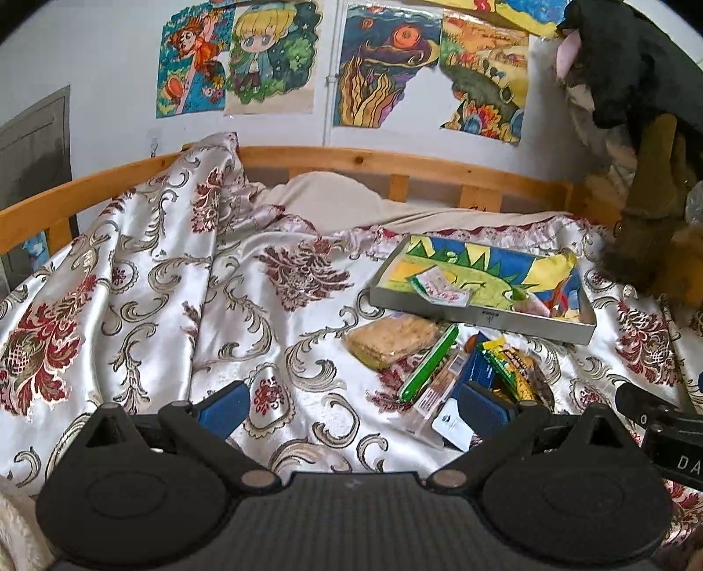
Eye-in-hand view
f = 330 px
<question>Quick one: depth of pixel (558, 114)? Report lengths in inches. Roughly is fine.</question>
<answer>27 in.</answer>
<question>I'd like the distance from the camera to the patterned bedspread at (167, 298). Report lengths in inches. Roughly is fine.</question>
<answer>14 in.</answer>
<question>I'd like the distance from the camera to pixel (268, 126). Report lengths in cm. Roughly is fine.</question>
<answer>77 cm.</answer>
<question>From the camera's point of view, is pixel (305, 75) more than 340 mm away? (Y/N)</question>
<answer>Y.</answer>
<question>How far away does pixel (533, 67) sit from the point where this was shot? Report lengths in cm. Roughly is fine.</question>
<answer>63 cm.</answer>
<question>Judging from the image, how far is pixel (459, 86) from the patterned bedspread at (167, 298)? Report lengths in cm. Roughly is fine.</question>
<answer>84 cm.</answer>
